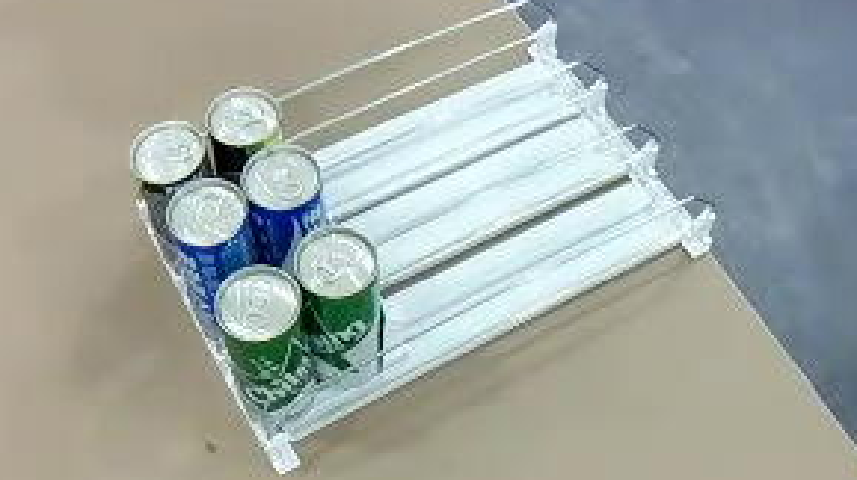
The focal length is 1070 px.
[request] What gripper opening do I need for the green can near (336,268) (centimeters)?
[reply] 4.7
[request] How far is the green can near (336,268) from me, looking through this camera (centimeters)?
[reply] 63.4
